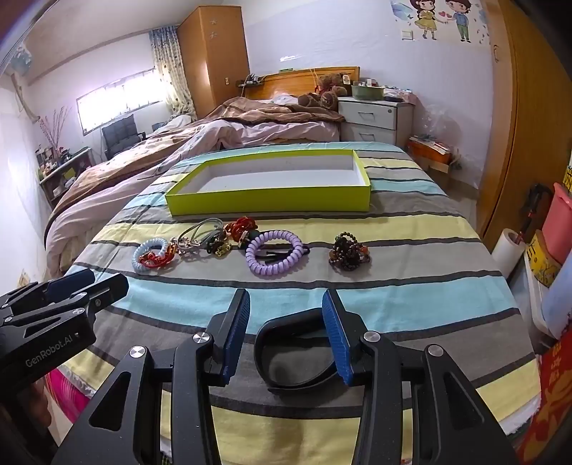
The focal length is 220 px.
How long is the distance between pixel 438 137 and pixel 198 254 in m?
1.69

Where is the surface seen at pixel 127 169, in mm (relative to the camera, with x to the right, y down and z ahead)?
(-672, -302, 733)

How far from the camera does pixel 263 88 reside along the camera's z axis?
1994 millimetres

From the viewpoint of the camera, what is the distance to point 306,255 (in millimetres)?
207

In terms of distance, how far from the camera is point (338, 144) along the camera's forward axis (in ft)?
1.53

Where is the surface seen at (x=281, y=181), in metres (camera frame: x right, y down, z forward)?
(-0.004, -0.092, 0.339)

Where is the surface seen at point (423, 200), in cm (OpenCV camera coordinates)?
(19.3, -5.5, 25.8)

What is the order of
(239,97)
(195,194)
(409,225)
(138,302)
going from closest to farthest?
(138,302), (409,225), (195,194), (239,97)

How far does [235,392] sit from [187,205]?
0.810 feet

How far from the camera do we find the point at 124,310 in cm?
16.8

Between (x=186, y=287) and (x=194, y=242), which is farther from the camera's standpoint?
(x=194, y=242)

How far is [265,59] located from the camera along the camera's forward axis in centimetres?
187.7

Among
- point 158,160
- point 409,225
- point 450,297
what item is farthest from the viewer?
point 158,160

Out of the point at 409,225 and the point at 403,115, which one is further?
the point at 403,115

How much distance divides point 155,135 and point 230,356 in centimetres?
247.9

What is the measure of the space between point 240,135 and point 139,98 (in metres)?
2.42

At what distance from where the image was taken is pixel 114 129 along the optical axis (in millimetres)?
1797

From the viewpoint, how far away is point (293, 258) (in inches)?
7.65

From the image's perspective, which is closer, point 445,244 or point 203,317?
point 203,317

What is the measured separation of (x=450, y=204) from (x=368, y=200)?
0.14 m

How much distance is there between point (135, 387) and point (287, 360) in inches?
4.02

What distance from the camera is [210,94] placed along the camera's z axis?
200.4 centimetres

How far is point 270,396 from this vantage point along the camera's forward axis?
0.11 meters
